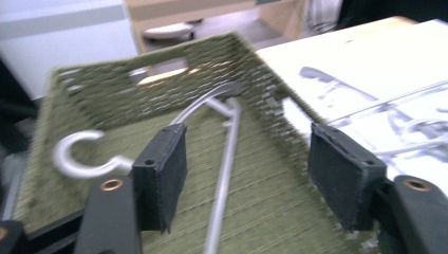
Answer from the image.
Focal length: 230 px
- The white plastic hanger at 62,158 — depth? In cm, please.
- 22.8 centimetres
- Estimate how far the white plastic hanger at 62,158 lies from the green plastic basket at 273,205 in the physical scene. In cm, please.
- 23.4 centimetres
